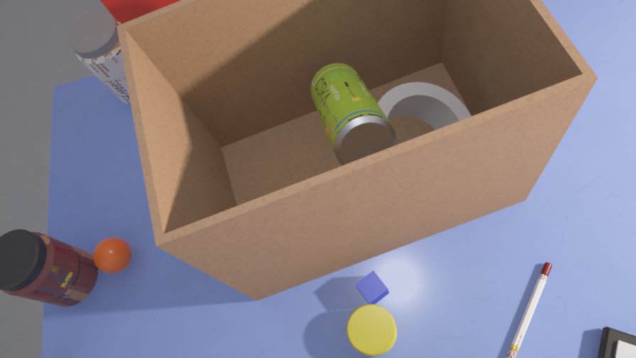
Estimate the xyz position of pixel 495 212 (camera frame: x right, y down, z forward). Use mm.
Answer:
(185, 34, 500)

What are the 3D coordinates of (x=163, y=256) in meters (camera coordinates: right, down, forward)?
(-0.177, 0.088, 0.550)

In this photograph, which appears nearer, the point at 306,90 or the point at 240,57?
the point at 240,57

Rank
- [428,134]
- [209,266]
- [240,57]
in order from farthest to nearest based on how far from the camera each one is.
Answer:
[240,57] → [209,266] → [428,134]

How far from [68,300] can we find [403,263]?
0.365m

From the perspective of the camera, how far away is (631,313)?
441 millimetres

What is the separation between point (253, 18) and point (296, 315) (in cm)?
29.4

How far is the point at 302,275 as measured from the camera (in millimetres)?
480

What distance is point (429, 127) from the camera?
54.9 centimetres

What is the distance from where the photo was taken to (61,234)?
58.7 cm

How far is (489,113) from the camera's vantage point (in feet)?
0.999

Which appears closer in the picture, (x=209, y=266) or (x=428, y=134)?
(x=428, y=134)

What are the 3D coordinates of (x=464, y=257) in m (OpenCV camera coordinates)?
(0.149, 0.080, 0.488)

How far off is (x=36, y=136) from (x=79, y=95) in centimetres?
134.3

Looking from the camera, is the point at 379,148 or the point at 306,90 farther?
the point at 306,90

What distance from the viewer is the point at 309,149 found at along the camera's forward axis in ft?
1.856

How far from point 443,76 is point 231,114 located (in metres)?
0.255

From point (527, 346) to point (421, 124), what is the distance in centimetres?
25.4

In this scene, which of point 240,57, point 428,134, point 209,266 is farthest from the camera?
point 240,57

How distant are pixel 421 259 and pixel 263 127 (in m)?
0.241

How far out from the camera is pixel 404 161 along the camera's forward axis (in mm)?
318

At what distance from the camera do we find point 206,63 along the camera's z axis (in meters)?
0.457

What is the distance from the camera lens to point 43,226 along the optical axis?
1.638m
